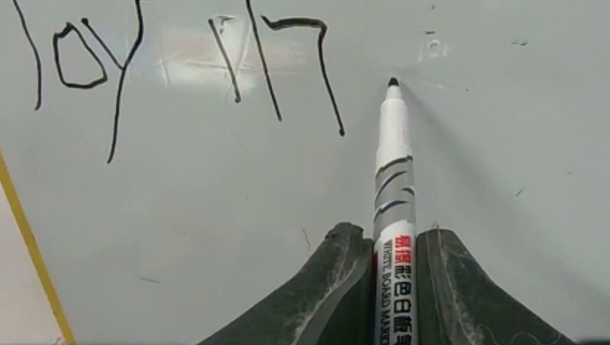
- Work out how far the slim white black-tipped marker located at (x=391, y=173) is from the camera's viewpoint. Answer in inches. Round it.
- Estimated at 6 inches.
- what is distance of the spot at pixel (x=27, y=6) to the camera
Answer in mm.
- Close to 254 millimetres.
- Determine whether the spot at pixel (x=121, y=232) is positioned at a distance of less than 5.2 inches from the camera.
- no
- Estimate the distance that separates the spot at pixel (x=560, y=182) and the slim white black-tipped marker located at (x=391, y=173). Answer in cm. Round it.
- approx 6 centimetres
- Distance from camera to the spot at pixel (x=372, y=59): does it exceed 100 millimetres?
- yes
